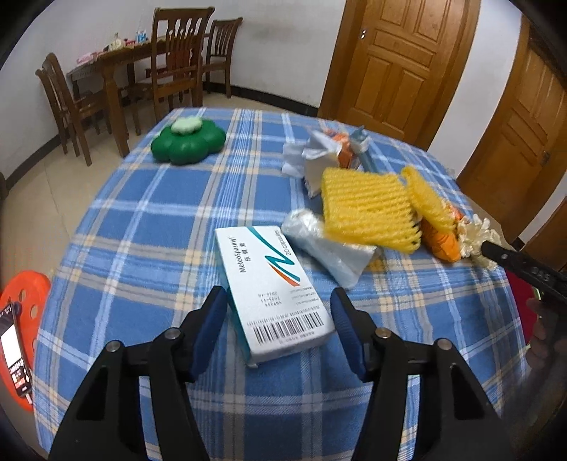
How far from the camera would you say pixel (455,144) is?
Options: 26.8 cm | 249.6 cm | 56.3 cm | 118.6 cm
118.6 cm
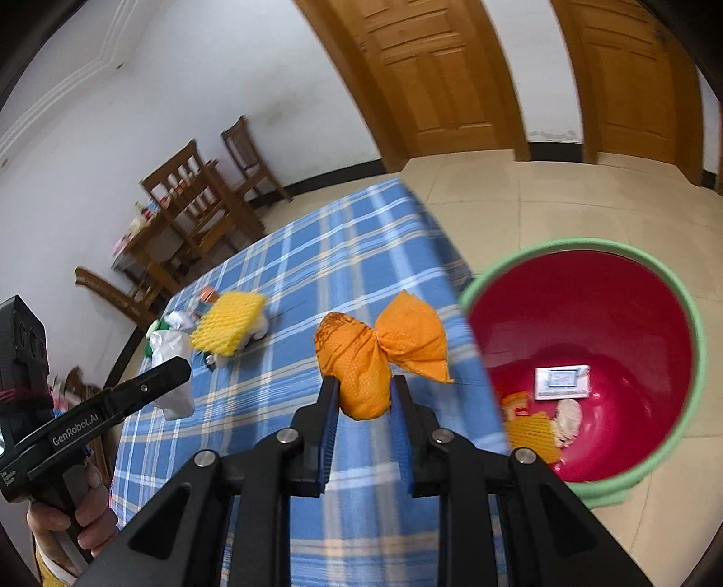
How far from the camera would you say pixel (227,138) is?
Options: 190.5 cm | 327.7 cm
190.5 cm
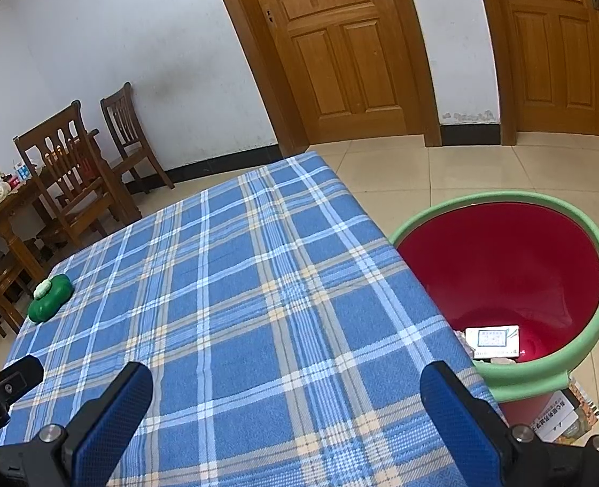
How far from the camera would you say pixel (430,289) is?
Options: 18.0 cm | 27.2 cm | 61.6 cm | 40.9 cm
40.9 cm
